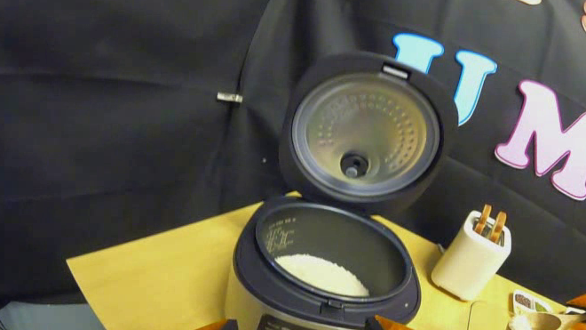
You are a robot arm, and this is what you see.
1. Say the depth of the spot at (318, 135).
approx. 40.7 centimetres
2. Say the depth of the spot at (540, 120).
approx. 60.2 centimetres
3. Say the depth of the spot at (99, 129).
approx. 66.6 centimetres
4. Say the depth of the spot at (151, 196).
approx. 88.5 centimetres
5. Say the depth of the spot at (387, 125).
approx. 37.2 centimetres
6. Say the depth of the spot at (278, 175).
approx. 105.3 centimetres
